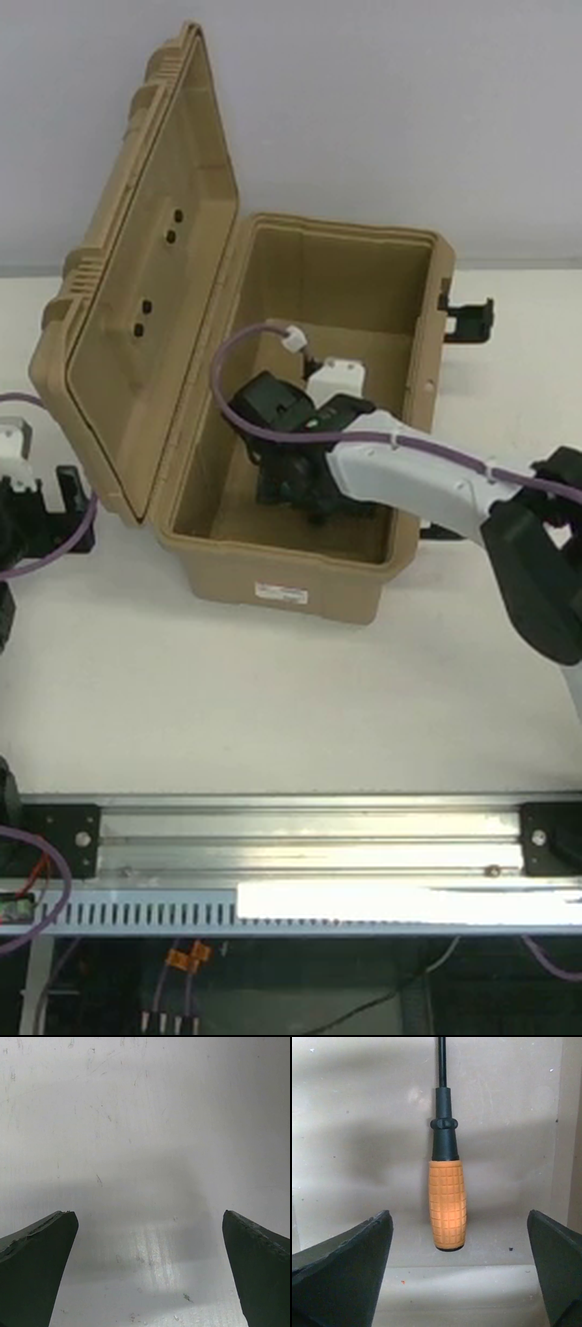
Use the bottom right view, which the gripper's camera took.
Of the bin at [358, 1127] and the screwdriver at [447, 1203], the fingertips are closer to the screwdriver.
